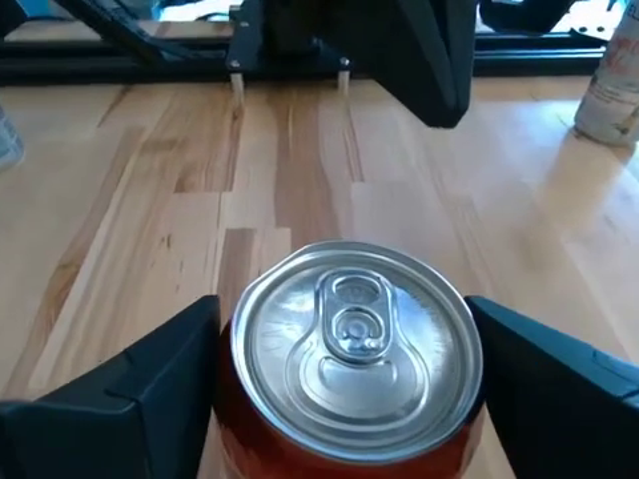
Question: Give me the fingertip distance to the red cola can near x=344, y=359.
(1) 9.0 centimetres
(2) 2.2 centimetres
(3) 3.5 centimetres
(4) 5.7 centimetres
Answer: 2

